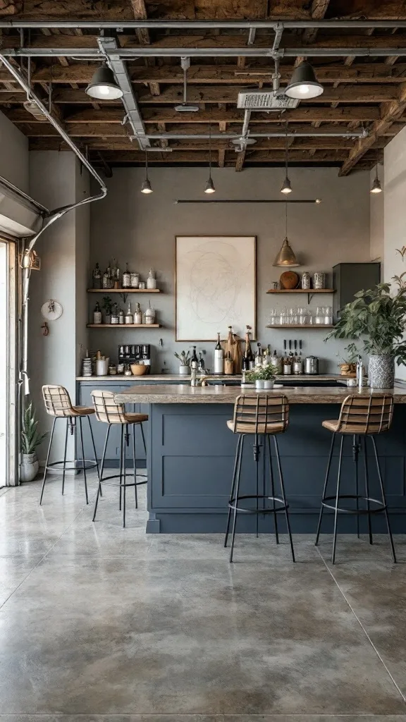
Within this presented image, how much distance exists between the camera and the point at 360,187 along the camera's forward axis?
791 centimetres

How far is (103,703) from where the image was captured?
2.47 m

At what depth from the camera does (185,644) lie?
9.72 feet

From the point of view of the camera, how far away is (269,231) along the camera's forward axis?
790 cm

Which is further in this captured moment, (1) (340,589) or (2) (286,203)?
(2) (286,203)

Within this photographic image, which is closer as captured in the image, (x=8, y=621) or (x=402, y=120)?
(x=8, y=621)

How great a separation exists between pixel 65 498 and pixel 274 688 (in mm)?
3668

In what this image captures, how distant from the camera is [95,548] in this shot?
4387 millimetres

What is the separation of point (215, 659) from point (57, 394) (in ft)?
11.2

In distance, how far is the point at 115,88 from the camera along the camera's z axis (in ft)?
12.7

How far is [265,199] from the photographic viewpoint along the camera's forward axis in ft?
25.8

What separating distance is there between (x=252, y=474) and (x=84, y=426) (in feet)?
9.61

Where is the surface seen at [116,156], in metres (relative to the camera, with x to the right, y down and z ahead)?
(-1.09, -2.59, 7.54)

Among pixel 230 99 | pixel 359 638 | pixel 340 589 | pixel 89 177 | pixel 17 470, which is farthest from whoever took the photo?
pixel 89 177

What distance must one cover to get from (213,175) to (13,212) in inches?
125

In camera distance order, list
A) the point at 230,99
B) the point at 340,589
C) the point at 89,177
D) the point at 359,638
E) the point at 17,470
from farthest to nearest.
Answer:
the point at 89,177
the point at 17,470
the point at 230,99
the point at 340,589
the point at 359,638

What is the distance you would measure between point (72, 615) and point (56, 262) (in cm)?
453

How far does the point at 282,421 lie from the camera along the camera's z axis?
168 inches

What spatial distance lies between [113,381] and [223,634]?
4.40 meters

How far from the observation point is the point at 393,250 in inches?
256

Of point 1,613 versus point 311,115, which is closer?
point 1,613

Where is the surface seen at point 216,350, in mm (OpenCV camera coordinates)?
(170, -143, 7770)

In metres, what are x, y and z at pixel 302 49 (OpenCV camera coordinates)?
(0.70, -2.21, 4.23)
